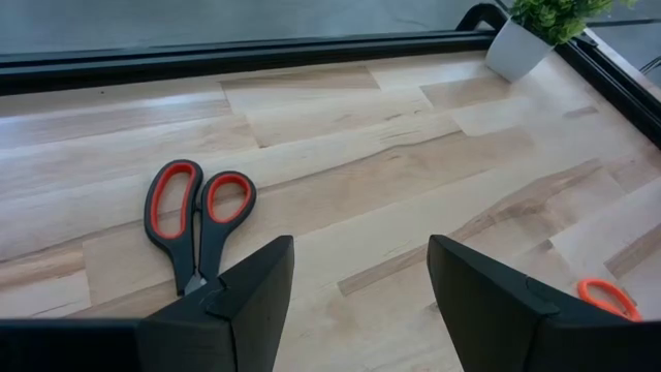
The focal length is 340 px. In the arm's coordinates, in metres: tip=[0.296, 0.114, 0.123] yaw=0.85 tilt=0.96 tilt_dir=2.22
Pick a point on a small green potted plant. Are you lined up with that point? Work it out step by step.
Small green potted plant: pixel (537, 26)
Going straight down, the gripper lands at: (291, 329)
Gap right in the image ~ 0.271 m
Gap up in the image ~ 0.352 m
Image right, in the arm's axes = (cos(yaw), sin(yaw)) = (cos(0.85), sin(0.85)) = (0.660, 0.751)
Image up, in the arm's axes = (-sin(yaw), cos(yaw)) = (-0.751, 0.660)
Move = gap right * image right + gap up * image up = 0.271 * (0.660, 0.751) + 0.352 * (-0.751, 0.660) = (-0.085, 0.436) m
New position = tip + move = (0.296, 0.114) + (-0.085, 0.436) = (0.211, 0.550) m
Distance to move = sqrt((-0.085)**2 + 0.436**2) = 0.444 m
Lined up (within 0.02 m)? 0.444 >= 0.02, so no
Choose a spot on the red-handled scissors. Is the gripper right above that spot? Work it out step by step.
Red-handled scissors: pixel (213, 239)
Going straight down, the gripper lands at: (291, 329)
Gap right in the image ~ -0.060 m
Gap up in the image ~ 0.054 m
Image right, in the arm's axes = (cos(yaw), sin(yaw)) = (cos(0.85), sin(0.85)) = (0.660, 0.751)
Image up, in the arm's axes = (-sin(yaw), cos(yaw)) = (-0.751, 0.660)
Move = gap right * image right + gap up * image up = -0.060 * (0.660, 0.751) + 0.054 * (-0.751, 0.660) = (-0.080, -0.009) m
New position = tip + move = (0.296, 0.114) + (-0.080, -0.009) = (0.216, 0.105) m
Distance to move = sqrt((-0.080)**2 + (-0.009)**2) = 0.081 m
Lined up (within 0.02 m)? 0.081 >= 0.02, so no
